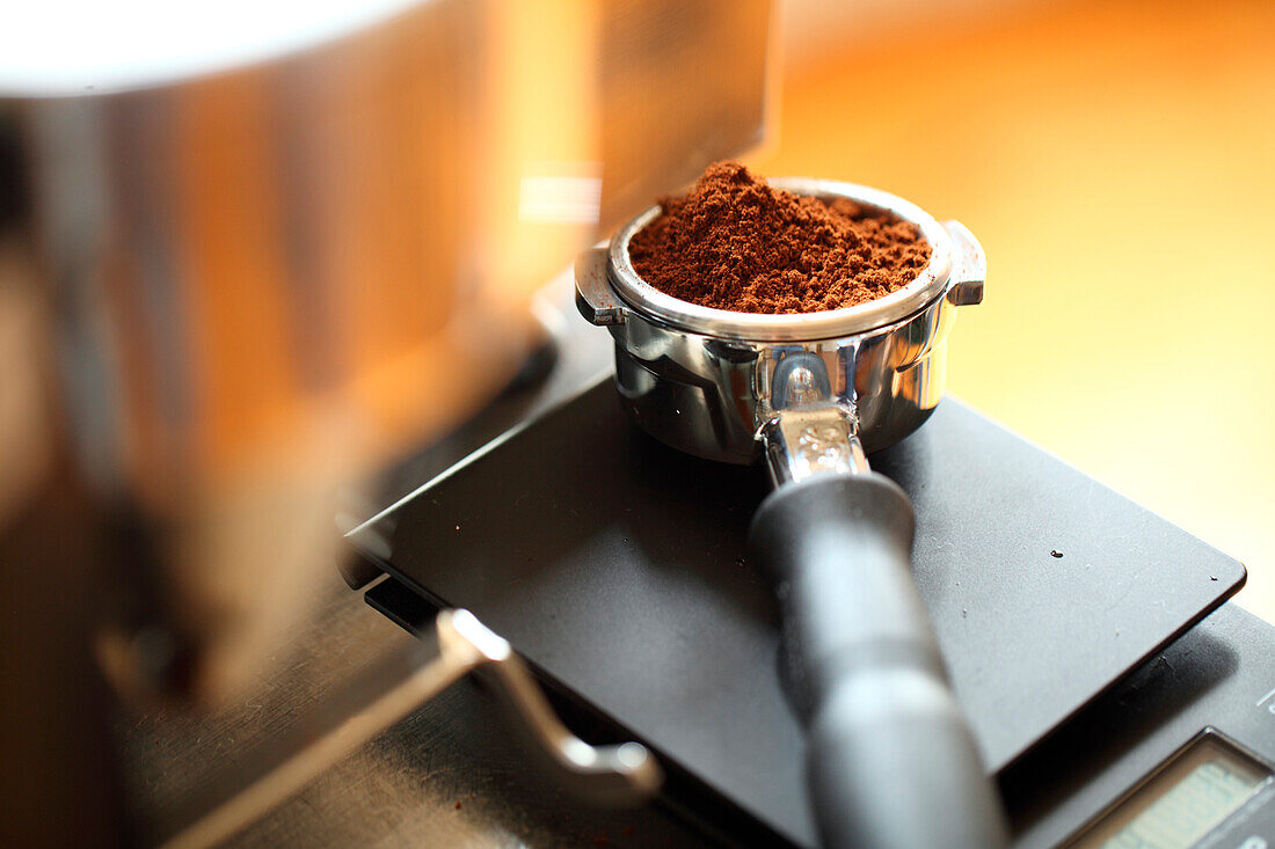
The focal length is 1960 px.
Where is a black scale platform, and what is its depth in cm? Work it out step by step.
Position in the image: (706, 610)
Edges: (356, 541), (1216, 605)
Size in the image = sqrt((1216 - 356)^2 + (605 - 541)^2) = 862 px
Physical size: about 17.7 cm
Depth = focal length * physical size / size in the image = 1960 * 17.7 / 862 = 40.2 cm
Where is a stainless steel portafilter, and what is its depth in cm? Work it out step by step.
Position in the image: (827, 511)
Edges: (776, 180), (929, 843)
Size in the image = sqrt((929 - 776)^2 + (843 - 180)^2) = 680 px
Physical size: about 13.3 cm
Depth = focal length * physical size / size in the image = 1960 * 13.3 / 680 = 38.3 cm
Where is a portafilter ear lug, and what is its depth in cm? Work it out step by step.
Position in the image: (966, 265)
Edges: (957, 220), (970, 304)
Size in the image = sqrt((970 - 957)^2 + (304 - 220)^2) = 85 px
Physical size: about 1.8 cm
Depth = focal length * physical size / size in the image = 1960 * 1.8 / 85 = 41.5 cm
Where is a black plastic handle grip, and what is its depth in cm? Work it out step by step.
Position in the image: (869, 672)
Edges: (811, 478), (923, 846)
Size in the image = sqrt((923 - 811)^2 + (846 - 478)^2) = 385 px
Physical size: about 6.8 cm
Depth = focal length * physical size / size in the image = 1960 * 6.8 / 385 = 34.6 cm
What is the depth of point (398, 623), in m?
0.415
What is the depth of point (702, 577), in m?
0.402
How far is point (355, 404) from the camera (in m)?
0.434
